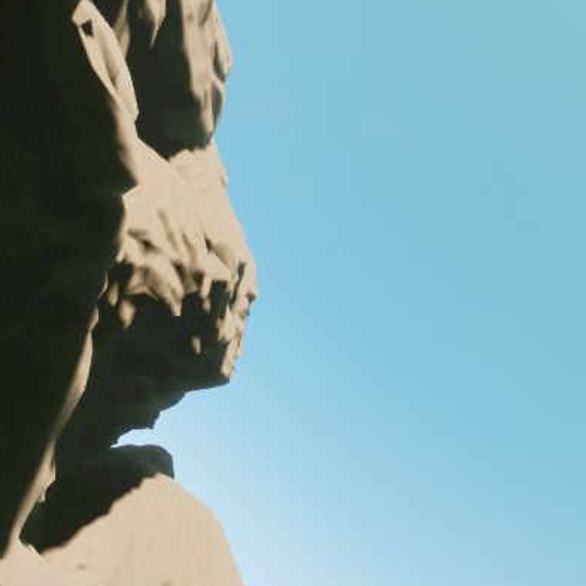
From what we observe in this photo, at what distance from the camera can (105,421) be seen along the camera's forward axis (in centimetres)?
4073

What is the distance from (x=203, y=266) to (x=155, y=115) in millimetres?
16806

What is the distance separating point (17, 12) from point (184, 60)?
2693 cm

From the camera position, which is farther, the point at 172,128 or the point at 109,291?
the point at 172,128

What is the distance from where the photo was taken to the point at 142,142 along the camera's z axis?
37078 millimetres

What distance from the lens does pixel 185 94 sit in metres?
42.9

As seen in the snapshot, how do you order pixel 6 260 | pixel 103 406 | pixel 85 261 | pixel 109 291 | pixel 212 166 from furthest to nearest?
1. pixel 212 166
2. pixel 103 406
3. pixel 109 291
4. pixel 85 261
5. pixel 6 260

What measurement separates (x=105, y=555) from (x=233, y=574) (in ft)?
43.5

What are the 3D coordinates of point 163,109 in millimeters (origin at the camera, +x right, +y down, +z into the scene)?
(-12360, -17331, 43425)

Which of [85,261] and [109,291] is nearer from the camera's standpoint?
[85,261]

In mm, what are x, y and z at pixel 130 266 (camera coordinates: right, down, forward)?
(-10298, -1777, 29408)

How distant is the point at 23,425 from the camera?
23.6m

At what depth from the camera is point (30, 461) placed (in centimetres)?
2422

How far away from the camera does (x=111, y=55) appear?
2006 centimetres

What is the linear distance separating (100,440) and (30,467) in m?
16.6

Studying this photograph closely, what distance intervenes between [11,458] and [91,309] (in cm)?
798

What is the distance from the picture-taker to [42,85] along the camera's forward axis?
59.8 ft

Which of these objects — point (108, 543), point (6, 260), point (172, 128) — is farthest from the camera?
point (172, 128)

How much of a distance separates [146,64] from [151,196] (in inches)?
470

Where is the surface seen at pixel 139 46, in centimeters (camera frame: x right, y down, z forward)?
(-1190, -1892, 3509)

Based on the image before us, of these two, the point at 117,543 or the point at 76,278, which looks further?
the point at 117,543

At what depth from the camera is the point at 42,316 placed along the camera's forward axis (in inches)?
914

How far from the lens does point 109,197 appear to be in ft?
73.5
